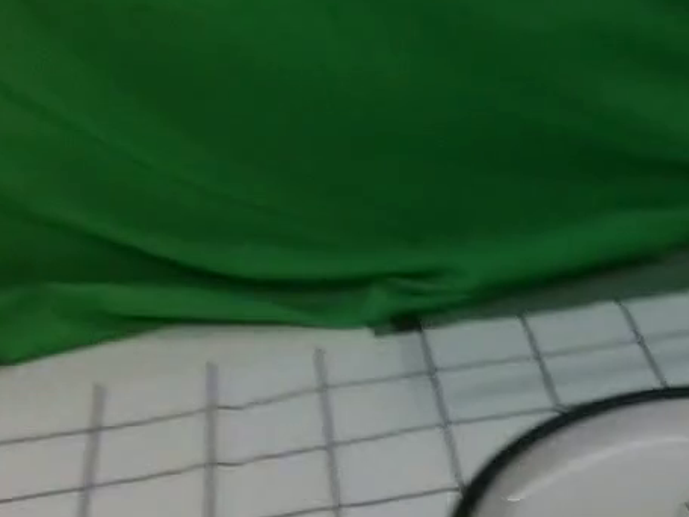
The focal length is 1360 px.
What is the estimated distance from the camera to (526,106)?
0.647 m

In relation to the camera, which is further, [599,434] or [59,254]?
[59,254]

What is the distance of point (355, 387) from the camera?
0.602 m

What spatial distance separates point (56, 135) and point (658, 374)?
0.288 metres

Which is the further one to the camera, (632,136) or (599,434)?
(632,136)

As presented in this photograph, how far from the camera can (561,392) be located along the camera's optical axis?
1.902 feet

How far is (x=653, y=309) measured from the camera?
0.627 metres

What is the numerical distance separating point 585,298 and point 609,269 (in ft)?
0.092

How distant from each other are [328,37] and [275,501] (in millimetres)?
212

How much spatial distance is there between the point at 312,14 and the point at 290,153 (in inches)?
2.68

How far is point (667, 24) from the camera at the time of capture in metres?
0.638

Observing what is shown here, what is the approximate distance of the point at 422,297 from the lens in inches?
25.56

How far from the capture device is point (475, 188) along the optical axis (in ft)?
2.191

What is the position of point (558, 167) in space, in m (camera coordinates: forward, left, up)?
(0.665, -0.104, 0.045)

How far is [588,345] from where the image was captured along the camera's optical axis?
0.607 m

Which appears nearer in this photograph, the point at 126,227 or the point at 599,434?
the point at 599,434

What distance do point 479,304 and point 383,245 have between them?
5.8 centimetres

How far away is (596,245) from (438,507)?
187 mm

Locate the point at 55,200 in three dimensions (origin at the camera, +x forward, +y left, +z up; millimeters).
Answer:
(656, 129, 27)

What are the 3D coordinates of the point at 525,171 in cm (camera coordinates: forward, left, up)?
(66.5, -8.7, 4.2)

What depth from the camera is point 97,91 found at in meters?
0.637
